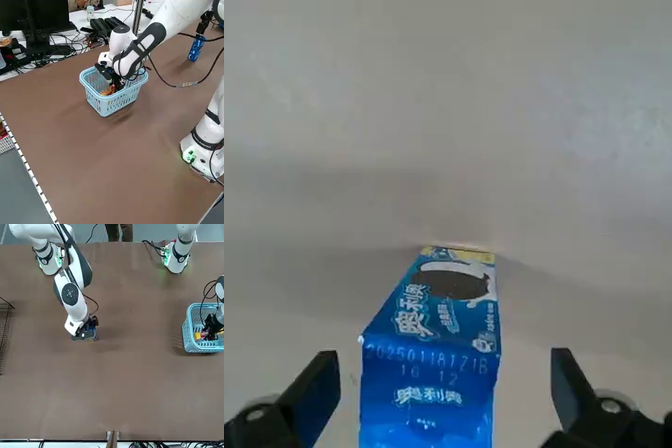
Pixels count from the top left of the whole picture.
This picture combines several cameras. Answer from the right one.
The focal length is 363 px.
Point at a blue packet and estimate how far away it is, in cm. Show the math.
Position in the image: (433, 355)
Edges: (361, 346), (501, 348)
Span in pixels = sqrt((501 - 361)**2 + (348 - 346)**2) = 140 px
Physical span ~ 6.1 cm
Depth = focal length * physical span / span in pixels = 363 * 6.1 / 140 = 15.8 cm
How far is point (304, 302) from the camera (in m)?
0.332
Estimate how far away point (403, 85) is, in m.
0.291
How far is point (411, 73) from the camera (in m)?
0.289
